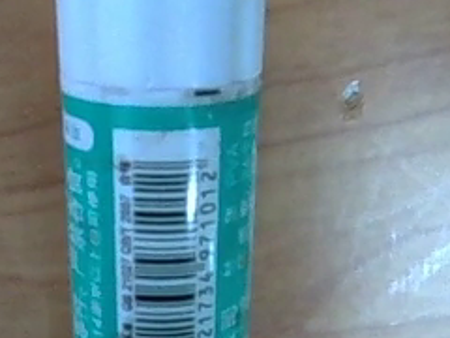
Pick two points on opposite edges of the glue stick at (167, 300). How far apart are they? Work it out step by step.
Actual span ≈ 1.8 cm
Opposite edges: (74, 300), (248, 300)
Span in pixels = 248 - 74 = 174 px
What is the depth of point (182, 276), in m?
0.07
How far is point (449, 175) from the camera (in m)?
0.09
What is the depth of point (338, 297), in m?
0.09
